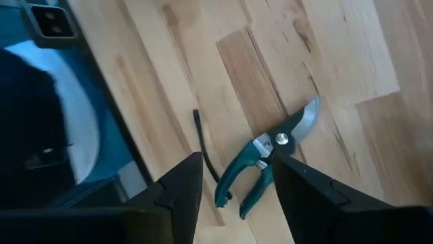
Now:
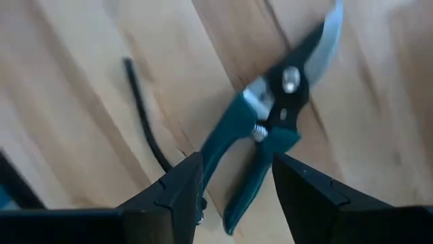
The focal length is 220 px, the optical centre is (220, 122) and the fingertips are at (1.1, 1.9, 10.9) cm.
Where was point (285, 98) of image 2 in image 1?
[279, 146]
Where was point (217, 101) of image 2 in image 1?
[243, 139]
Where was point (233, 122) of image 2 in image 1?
[246, 155]
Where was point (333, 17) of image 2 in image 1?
[311, 107]
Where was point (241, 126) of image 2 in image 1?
[251, 158]
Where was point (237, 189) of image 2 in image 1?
[250, 192]
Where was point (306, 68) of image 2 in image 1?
[292, 133]
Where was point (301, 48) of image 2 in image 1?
[290, 120]
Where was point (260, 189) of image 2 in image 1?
[264, 194]
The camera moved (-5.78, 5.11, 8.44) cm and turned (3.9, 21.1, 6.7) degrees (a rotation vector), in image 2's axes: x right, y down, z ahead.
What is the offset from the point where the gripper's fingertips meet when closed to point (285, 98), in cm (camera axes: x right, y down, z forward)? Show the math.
Match in image 1: (279, 146)
Lens distortion: small
Corrected for the turn = (279, 146) rotated by (-3.9, -21.1, -6.7) degrees = (200, 158)
Shift in x = 200 - 285 = -85 px
Pixels from centre = 200 - 220 = -20 px
Depth = (focal length * move right - pixels from centre * move ahead) / shift = (220 * (-5.78) - (-20) * 8.44) / (-85) = (-1271.6 - (-168.8)) / (-85) = -1102.8 / (-85) = 13.0 cm
Right of the camera = (x - centre x) * depth / focal length = (285 - 220) * 13.0 / 220 = 3.8 cm
Down from the camera = (y - centre y) * depth / focal length = (98 - 122) * 13.0 / 220 = -1.4 cm
Offset = (right, down, depth) - fingertips = (3.8, -1.4, 13.0) - (1.1, 1.9, 10.9) = (2.7, -3.3, 2.1) cm
Between the fingers? no
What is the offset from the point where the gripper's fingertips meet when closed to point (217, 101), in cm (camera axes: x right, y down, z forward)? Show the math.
Match in image 1: (243, 139)
Lens distortion: small
Corrected for the turn = (243, 139) rotated by (-3.9, -21.1, -6.7) degrees = (163, 157)
Shift in y = 157 - 101 = 56 px
Pixels from centre = 157 - 122 = 35 px
Depth = (focal length * move down - pixels from centre * move ahead) / shift = (220 * 5.11 - 35 * 8.44) / 56 = (1124.2 - 295.4) / 56 = 828.8 / 56 = 14.8 cm
Right of the camera = (x - centre x) * depth / focal length = (217 - 220) * 14.8 / 220 = -0.2 cm
Down from the camera = (y - centre y) * depth / focal length = (101 - 122) * 14.8 / 220 = -1.4 cm
Offset = (right, down, depth) - fingertips = (-0.2, -1.4, 14.8) - (1.1, 1.9, 10.9) = (-1.3, -3.3, 3.9) cm
Between the fingers? no
